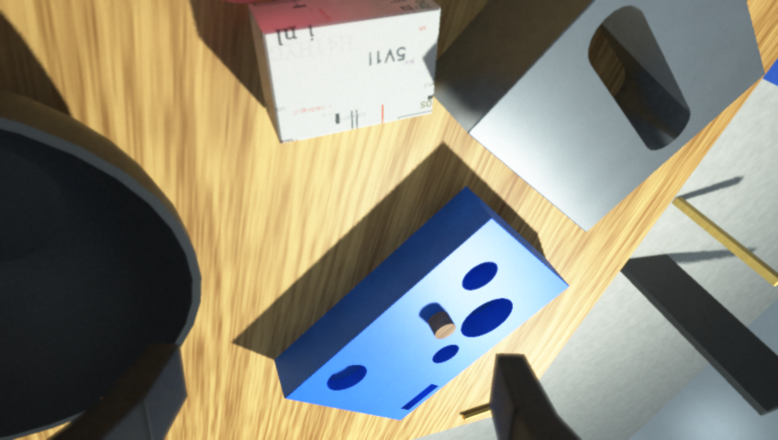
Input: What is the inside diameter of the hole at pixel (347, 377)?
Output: about 0.026 meters
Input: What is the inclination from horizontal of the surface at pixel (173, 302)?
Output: about 73°
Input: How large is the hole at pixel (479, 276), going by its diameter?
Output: about 0.024 meters
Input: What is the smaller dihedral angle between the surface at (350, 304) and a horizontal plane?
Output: about 90°
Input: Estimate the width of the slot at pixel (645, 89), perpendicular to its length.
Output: about 0.025 meters
